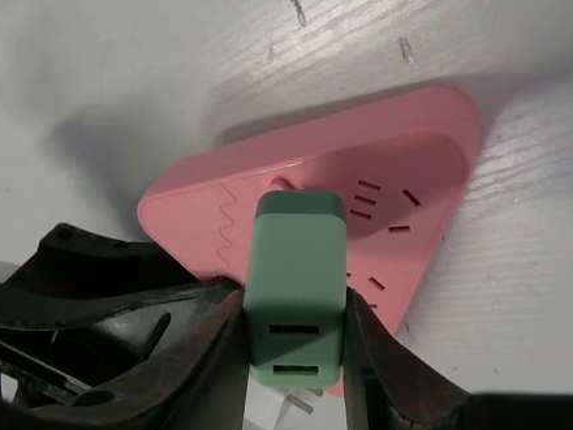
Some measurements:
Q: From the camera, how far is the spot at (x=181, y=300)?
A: 225 millimeters
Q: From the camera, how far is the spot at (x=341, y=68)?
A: 191 millimeters
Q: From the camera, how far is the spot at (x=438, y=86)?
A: 174 millimeters
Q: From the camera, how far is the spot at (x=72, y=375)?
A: 233 millimeters
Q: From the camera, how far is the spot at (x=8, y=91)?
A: 305 millimeters
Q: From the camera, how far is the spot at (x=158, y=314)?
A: 230 millimeters
